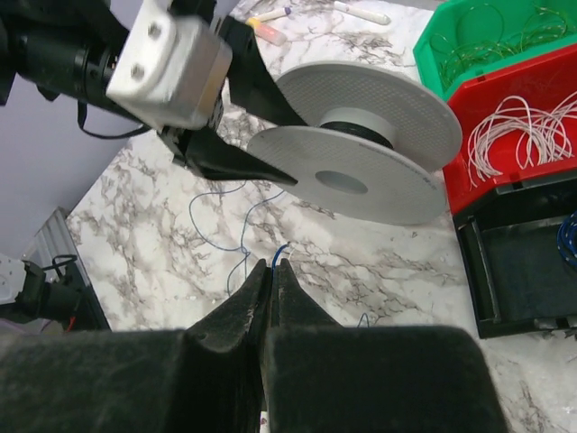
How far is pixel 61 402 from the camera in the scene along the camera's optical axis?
0.098 ft

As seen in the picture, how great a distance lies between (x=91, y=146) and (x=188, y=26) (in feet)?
2.565

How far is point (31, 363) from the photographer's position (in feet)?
0.105

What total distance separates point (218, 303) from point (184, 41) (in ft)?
1.341

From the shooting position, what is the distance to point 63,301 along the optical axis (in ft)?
2.031

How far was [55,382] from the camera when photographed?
0.101 ft

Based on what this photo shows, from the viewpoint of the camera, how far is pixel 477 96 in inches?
14.20

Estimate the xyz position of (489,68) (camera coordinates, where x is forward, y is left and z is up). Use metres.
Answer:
(0.347, -0.197, 0.150)

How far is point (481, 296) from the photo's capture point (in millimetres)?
318

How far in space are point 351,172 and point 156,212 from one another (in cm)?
44.8

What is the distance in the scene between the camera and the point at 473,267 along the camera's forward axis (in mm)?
330

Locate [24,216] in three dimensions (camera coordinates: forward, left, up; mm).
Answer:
(802, 613, 7)

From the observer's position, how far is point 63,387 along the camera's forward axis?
31 mm

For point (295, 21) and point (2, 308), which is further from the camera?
point (295, 21)

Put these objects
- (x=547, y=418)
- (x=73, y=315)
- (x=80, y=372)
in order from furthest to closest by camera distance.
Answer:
(x=73, y=315) → (x=547, y=418) → (x=80, y=372)

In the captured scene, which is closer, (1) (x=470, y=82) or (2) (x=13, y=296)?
(1) (x=470, y=82)

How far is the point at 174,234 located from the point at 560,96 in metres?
0.555

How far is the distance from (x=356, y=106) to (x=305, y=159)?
71 millimetres

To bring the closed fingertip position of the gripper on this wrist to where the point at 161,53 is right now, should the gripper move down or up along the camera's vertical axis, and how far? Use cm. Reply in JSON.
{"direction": "up", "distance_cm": 8.9}

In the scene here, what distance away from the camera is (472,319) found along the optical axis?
34.4 cm

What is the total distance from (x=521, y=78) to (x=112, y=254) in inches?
26.92

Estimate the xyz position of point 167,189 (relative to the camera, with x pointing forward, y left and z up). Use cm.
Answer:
(65.8, 23.1, 5.4)

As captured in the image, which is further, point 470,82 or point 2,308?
point 2,308

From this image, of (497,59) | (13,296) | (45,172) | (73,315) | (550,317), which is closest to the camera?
(550,317)

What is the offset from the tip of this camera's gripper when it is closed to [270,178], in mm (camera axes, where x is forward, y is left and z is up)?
(137, 11, 52)

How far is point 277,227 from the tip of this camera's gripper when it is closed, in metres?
0.352

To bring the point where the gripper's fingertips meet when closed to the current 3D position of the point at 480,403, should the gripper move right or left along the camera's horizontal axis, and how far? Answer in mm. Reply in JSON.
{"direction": "right", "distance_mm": 22}
